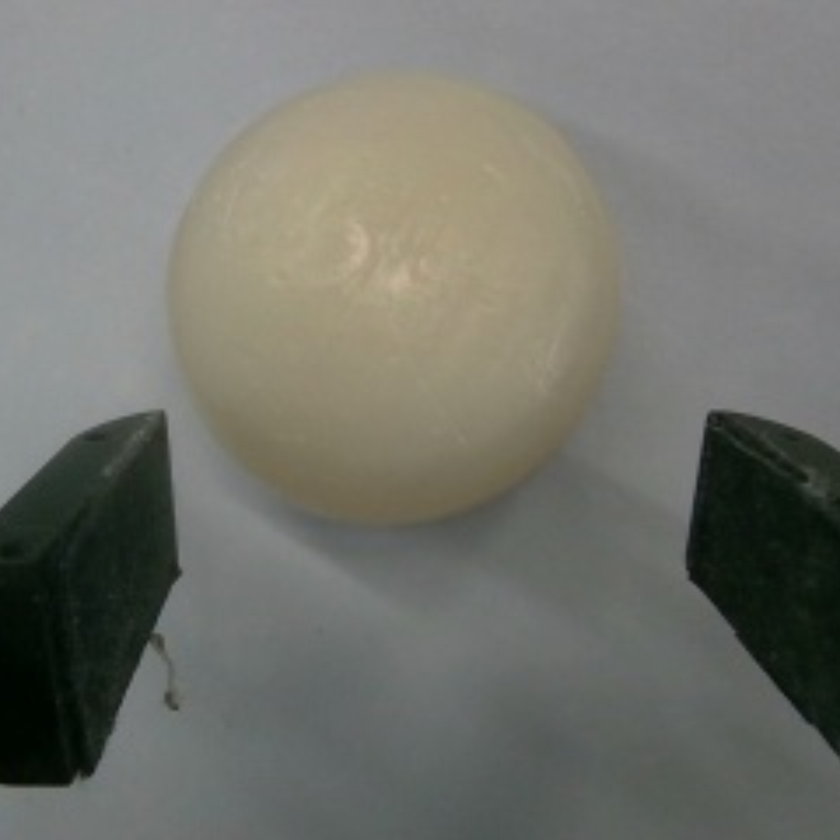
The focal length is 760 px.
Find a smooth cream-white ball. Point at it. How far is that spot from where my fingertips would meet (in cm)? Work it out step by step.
Where the fingertips would meet: pixel (433, 463), depth ≈ 11.2 cm
Smooth cream-white ball: pixel (397, 281), depth ≈ 10.0 cm
Ahead = object depth - fingertip depth = 10.0 - 11.2 = -1.2 cm
Right of the fingertips ≈ -0.6 cm
Down from the fingertips ≈ -2.5 cm
Distance = √(ahead² + right² + down²) = √((-1.2)² + (-0.6)² + (-2.5)²) = 2.8 cm
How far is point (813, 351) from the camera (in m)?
0.12
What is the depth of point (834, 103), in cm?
13.0
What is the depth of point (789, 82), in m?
0.13
